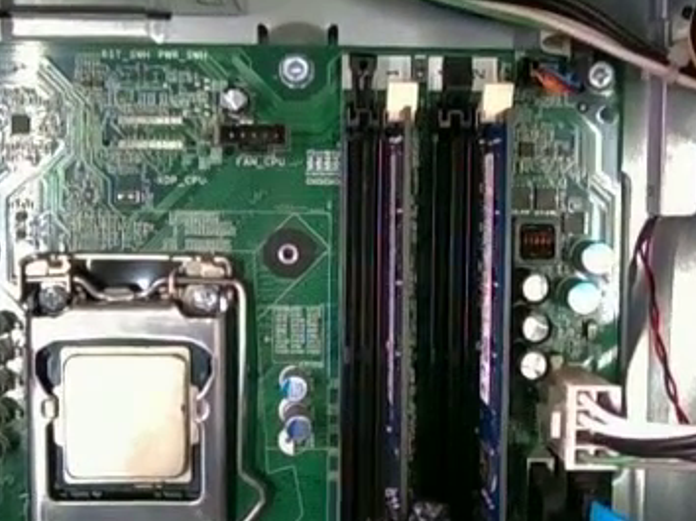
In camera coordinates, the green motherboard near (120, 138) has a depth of 18.4cm.
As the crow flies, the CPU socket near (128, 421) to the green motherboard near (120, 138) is 6.7cm.
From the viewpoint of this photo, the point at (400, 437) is 17.9cm away.
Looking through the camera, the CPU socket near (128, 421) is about 18.3cm away.
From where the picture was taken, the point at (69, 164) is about 18.4cm away.
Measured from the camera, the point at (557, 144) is 18.6cm away.
